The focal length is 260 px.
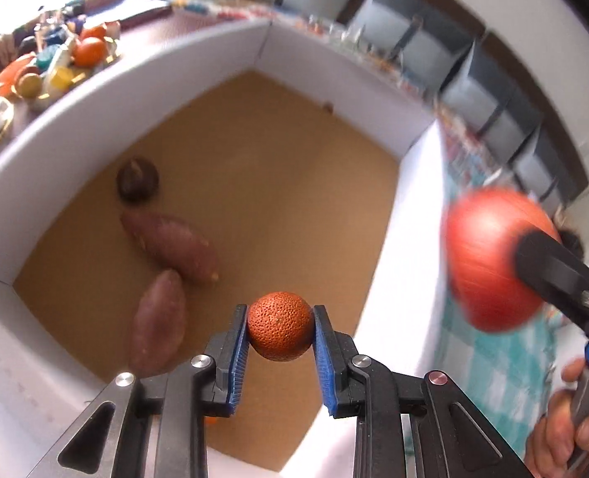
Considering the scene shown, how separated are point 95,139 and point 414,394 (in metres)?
0.270

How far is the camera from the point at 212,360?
75 mm

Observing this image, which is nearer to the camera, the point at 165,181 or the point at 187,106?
the point at 165,181

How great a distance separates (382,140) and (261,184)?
0.235 m

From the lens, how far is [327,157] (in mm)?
317

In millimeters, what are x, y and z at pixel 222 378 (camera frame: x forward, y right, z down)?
(68, -22, 43)

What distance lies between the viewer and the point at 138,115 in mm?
200

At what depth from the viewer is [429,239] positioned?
19.7cm

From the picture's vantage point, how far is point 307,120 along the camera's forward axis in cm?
33.8

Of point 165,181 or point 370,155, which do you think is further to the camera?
point 370,155

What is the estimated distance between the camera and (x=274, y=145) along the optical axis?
29.0 cm

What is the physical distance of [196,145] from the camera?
0.815 feet

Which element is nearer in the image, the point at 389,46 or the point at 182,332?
the point at 182,332

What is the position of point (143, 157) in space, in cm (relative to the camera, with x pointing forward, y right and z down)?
(21.8, -15.1, -8.4)

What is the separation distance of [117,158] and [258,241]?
6.69 inches

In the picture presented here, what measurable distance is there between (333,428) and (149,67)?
336 mm

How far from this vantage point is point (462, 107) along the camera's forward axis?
0.960m

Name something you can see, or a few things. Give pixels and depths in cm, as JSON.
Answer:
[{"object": "white box", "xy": [182, 85], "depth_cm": 23.5}, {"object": "small bumpy orange", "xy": [280, 333], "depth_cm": 9.8}, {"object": "dark round fruit", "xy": [137, 180], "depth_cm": 18.6}]
